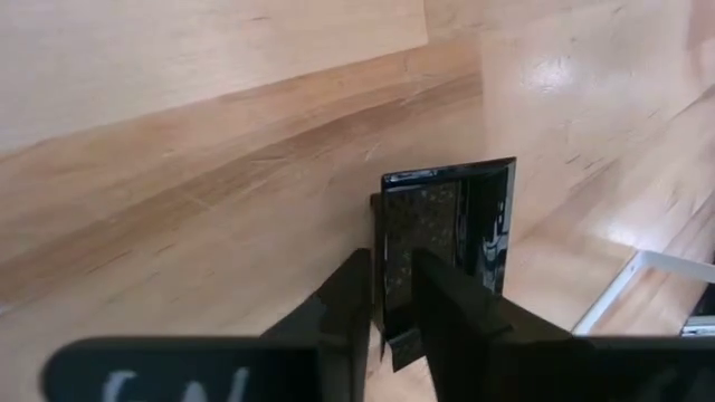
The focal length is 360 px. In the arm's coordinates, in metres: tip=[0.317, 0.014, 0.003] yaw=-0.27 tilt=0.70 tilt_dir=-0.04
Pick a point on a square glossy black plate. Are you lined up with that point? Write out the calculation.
Square glossy black plate: pixel (448, 218)
Going straight down, the gripper lands at: (393, 267)
Offset right in the image ~ 0.023 m
Offset up in the image ~ 0.011 m
Image right, in the arm's axes = (cos(yaw), sin(yaw)) = (cos(-0.27), sin(-0.27)) = (0.964, -0.267)
Image up, in the arm's axes = (-sin(yaw), cos(yaw)) = (0.267, 0.964)
Move = offset right * image right + offset up * image up = 0.023 * (0.964, -0.267) + 0.011 * (0.267, 0.964) = (0.025, 0.004) m
New position = tip + move = (0.317, 0.014) + (0.025, 0.004) = (0.342, 0.018) m
Length of the move = sqrt(0.025**2 + 0.004**2) = 0.025 m
Lined up (within 0.02 m)? 0.025 >= 0.02, so no
